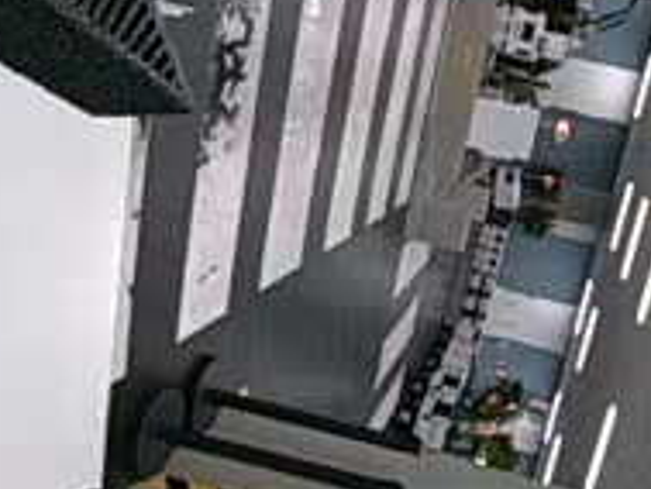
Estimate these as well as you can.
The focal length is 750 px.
> What's the depth to the spot at (111, 318) in m? Leave out the unit.
0.69
> Distance of the spot at (532, 18) from the lens in m? Leave out the unit.
8.58
> How far does the spot at (532, 18) sit from the spot at (397, 287) in m? Leave out the unit.
3.75
> is the spot at (397, 287) more distant from the lens than the spot at (573, 167)
Write 1 for yes and 0 for no.
0
